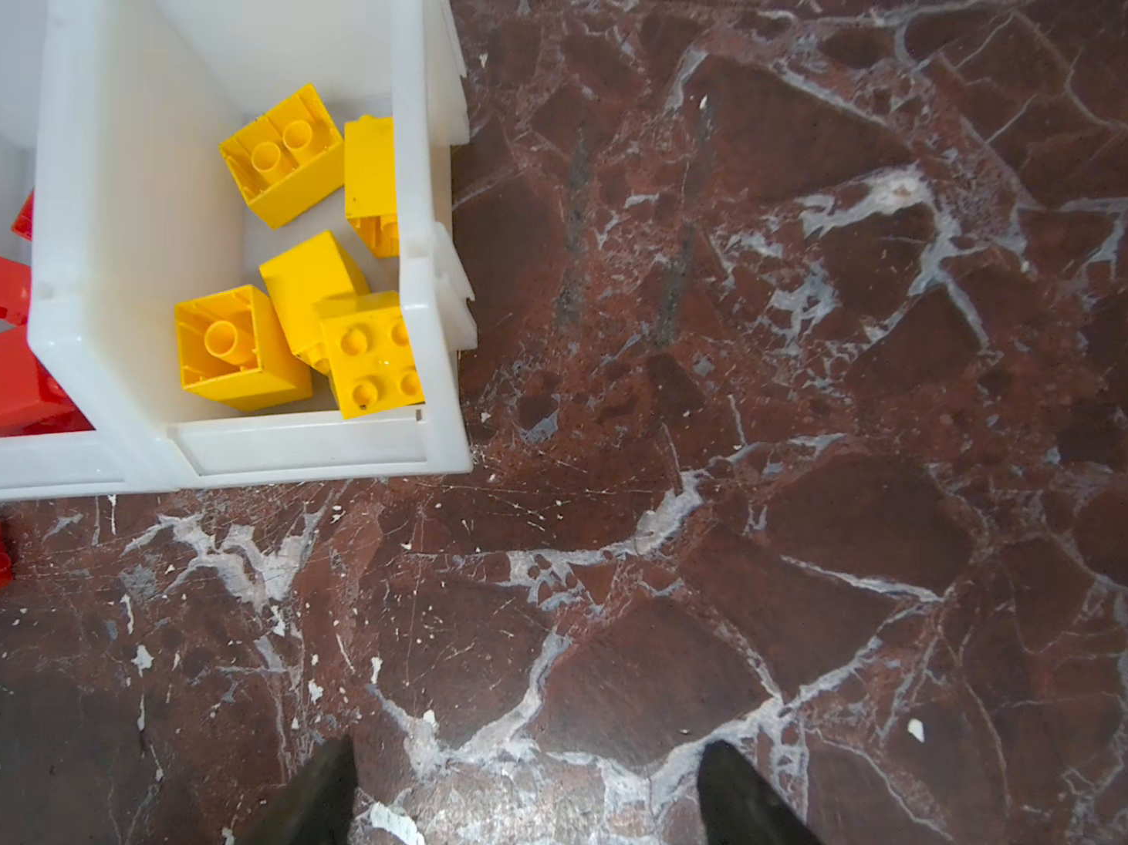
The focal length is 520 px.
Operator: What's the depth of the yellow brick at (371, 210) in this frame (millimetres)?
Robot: That's 204 millimetres.
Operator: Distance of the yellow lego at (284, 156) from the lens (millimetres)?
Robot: The camera is 228 millimetres from the yellow lego at (284, 156).
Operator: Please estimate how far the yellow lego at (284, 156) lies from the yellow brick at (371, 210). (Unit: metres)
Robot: Somewhere around 0.061 metres.
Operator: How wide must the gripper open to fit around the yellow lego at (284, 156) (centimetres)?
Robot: Somewhere near 4.8 centimetres.
